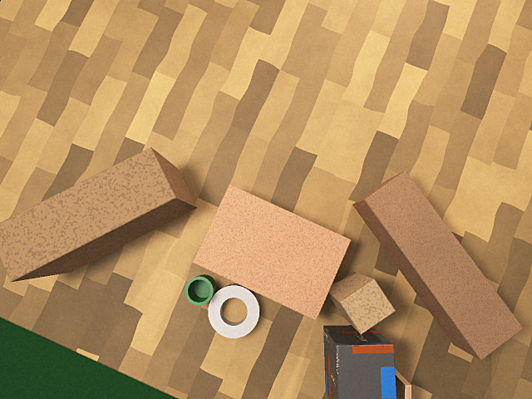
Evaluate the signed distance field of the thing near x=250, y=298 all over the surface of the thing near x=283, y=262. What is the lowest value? 6 millimeters
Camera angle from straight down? 6 degrees
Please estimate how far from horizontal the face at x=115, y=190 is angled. 0 degrees
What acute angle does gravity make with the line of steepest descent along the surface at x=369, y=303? 90 degrees
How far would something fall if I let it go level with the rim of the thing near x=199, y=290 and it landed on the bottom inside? 30 millimeters
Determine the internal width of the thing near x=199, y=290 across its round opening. 25 millimeters
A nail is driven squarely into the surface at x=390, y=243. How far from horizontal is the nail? 0 degrees
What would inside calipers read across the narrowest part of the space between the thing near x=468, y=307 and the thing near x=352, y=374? 68 millimeters
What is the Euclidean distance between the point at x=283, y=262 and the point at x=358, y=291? 84 millimeters
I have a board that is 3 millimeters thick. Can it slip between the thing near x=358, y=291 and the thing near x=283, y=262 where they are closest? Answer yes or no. Yes
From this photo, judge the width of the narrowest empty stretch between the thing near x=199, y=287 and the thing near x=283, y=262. 12 millimeters
